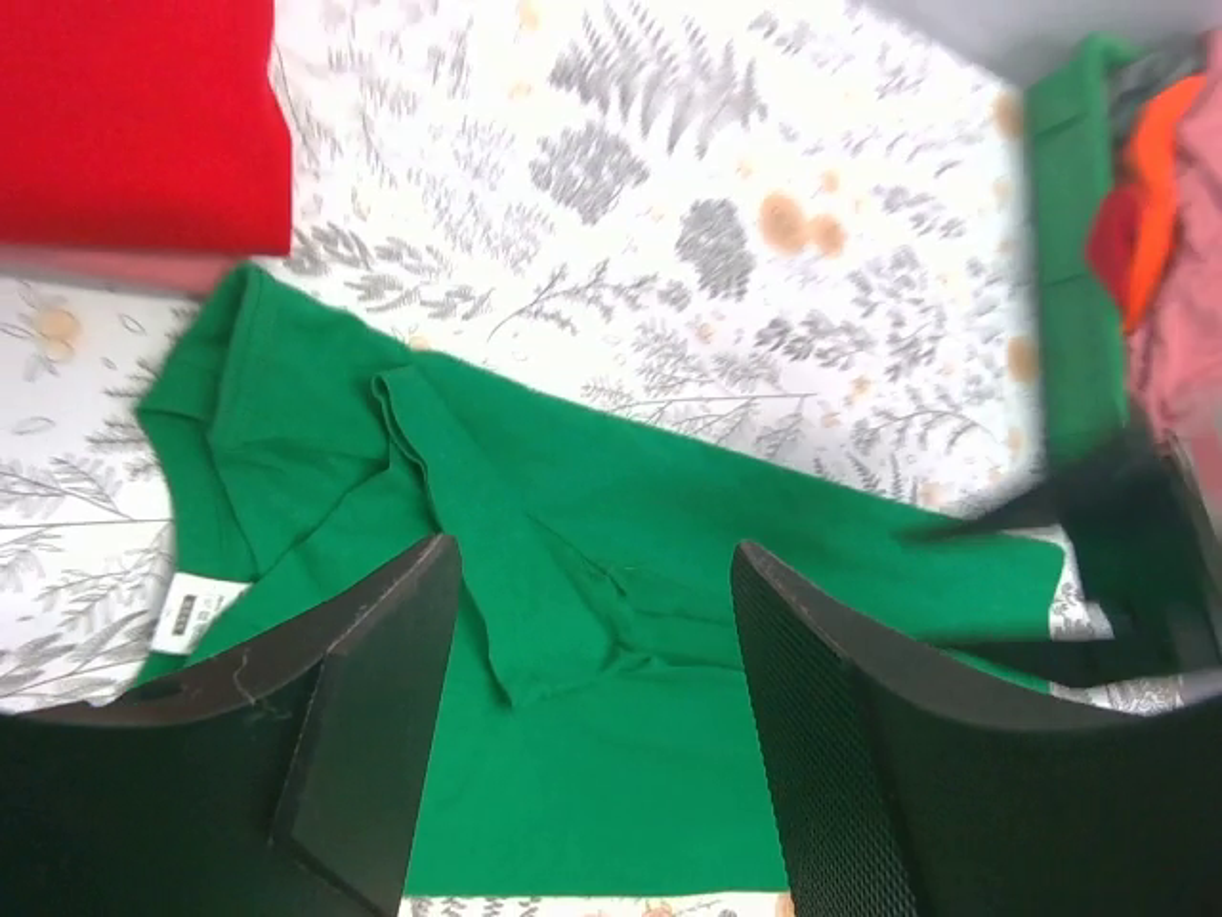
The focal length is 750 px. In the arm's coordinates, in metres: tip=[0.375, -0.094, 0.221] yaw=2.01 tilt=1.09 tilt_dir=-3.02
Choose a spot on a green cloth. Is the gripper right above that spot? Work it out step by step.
Green cloth: at (596, 768)
Where the gripper would land: (349, 557)
Error right in the image ≈ 0.122 m
Error up in the image ≈ -0.103 m
Image right, in the arm's axes = (cos(yaw), sin(yaw)) = (cos(2.01), sin(2.01)) = (-0.425, 0.905)
Image up, in the arm's axes = (-sin(yaw), cos(yaw)) = (-0.905, -0.425)
Move = error right * image right + error up * image up = 0.122 * (-0.425, 0.905) + (-0.103) * (-0.905, -0.425) = (0.041, 0.154) m
Goal = tip + move = (0.375, -0.094) + (0.041, 0.154) = (0.416, 0.060) m
Length of the move = sqrt(0.041^2 + 0.154^2) = 0.159 m
Lined up (within 0.02 m)? 0.159 >= 0.02, so no
